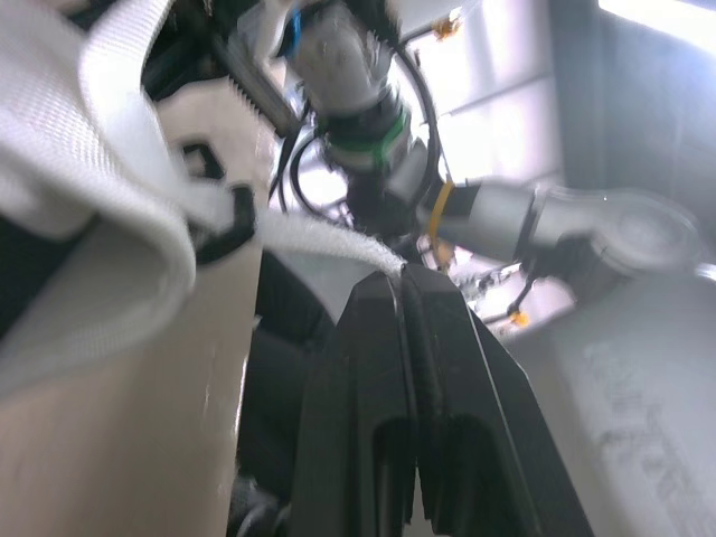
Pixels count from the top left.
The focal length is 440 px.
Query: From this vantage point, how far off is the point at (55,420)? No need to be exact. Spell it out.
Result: One hundred thirty-four millimetres.
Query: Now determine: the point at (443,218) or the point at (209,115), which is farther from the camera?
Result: The point at (443,218).
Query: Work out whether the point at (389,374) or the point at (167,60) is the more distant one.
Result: The point at (167,60).
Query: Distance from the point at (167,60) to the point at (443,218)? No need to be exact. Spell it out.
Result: Two hundred twenty-nine millimetres.
